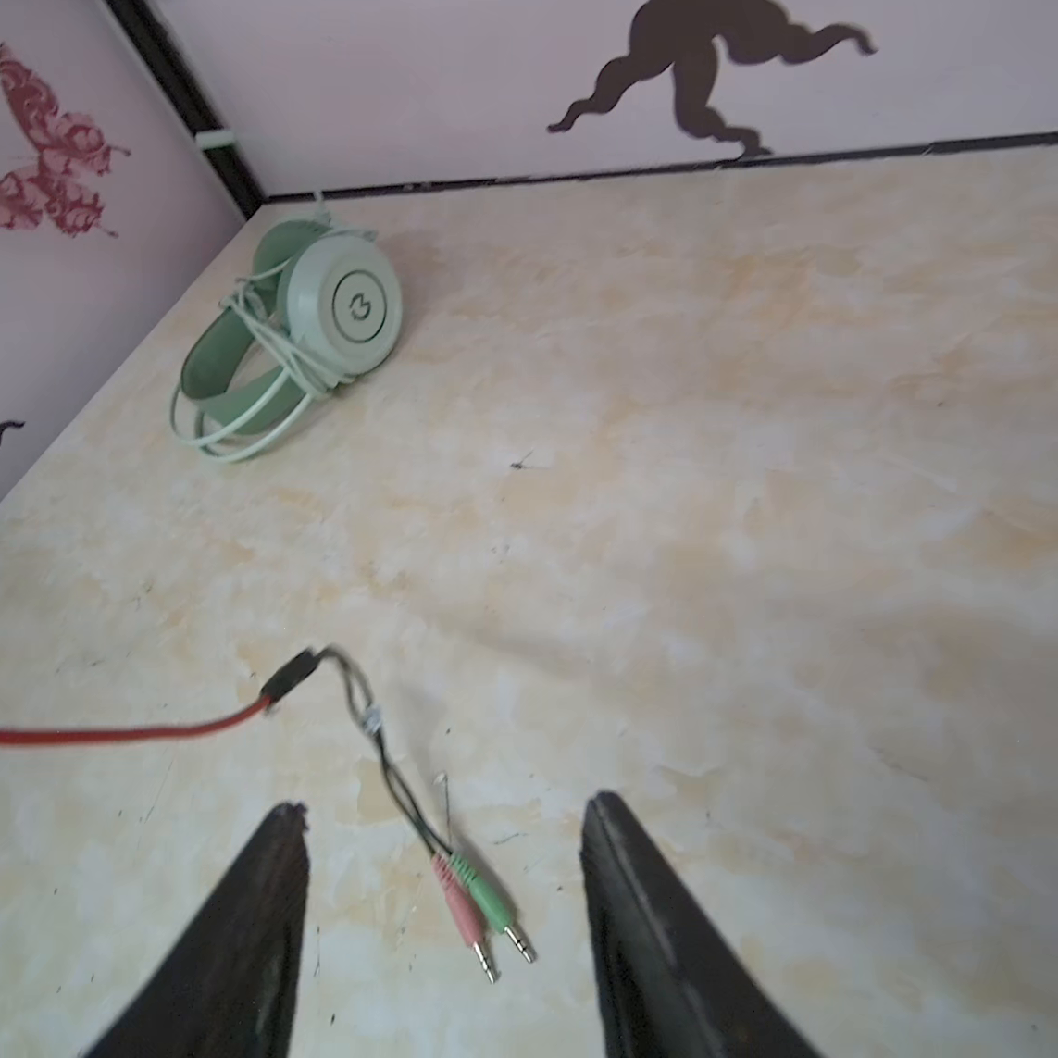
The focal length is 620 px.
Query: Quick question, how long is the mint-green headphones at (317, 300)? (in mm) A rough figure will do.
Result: 219mm
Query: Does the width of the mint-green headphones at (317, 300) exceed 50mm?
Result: yes
